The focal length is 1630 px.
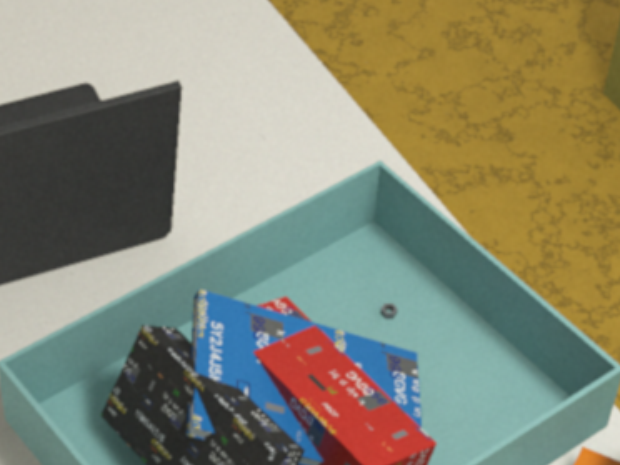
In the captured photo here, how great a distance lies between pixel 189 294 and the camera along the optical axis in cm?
139.8

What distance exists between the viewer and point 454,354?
1.412 meters

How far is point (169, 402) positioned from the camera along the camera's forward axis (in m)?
1.268

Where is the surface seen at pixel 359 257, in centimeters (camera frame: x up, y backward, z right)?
(-2.3, -148.7, 4.4)

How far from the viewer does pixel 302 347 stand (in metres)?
1.320

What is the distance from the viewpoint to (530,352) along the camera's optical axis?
4.608ft

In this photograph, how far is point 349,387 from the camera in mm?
1295

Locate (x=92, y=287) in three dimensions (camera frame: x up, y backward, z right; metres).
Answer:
(-0.049, -1.451, -0.194)

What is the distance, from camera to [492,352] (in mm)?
1415

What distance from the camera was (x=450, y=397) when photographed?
4.522ft

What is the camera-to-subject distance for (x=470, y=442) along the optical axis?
1.346m
